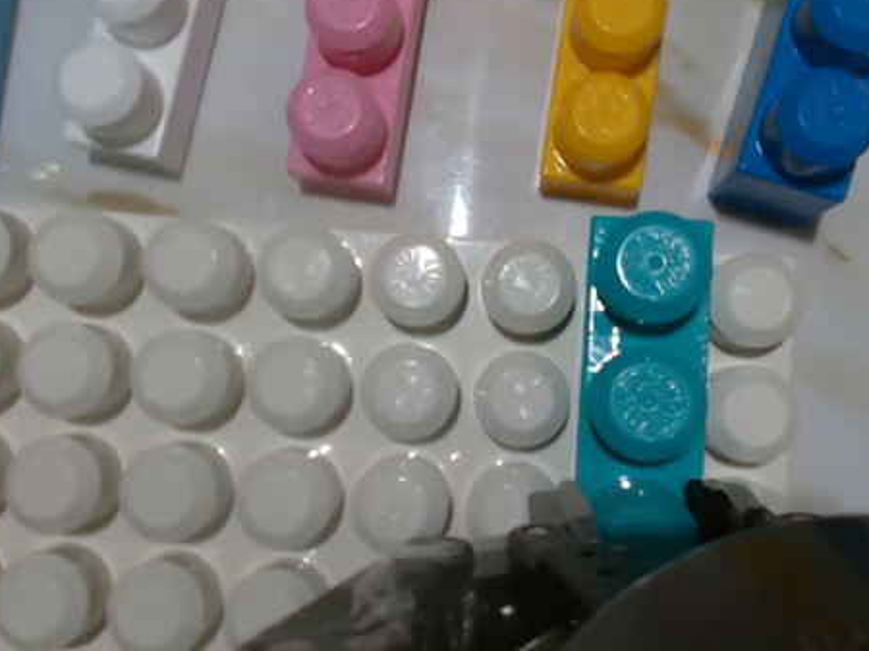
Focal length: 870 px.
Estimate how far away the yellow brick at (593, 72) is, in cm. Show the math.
Physical span ≈ 3.0 cm
Edges: (557, 67), (654, 82)
Span in the image = sqrt((654 - 557)^2 + (82 - 67)^2) = 98 px
Depth = focal length * physical span / span in the image = 870 * 3.0 / 98 = 26.6 cm
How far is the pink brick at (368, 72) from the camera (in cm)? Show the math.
Physical span ≈ 3.3 cm
Edges: (306, 63), (413, 80)
Span in the image = sqrt((413 - 306)^2 + (80 - 63)^2) = 108 px
Depth = focal length * physical span / span in the image = 870 * 3.3 / 108 = 26.6 cm
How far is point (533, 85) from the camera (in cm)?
28.7
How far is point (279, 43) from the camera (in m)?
0.290
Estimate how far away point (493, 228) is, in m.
0.283
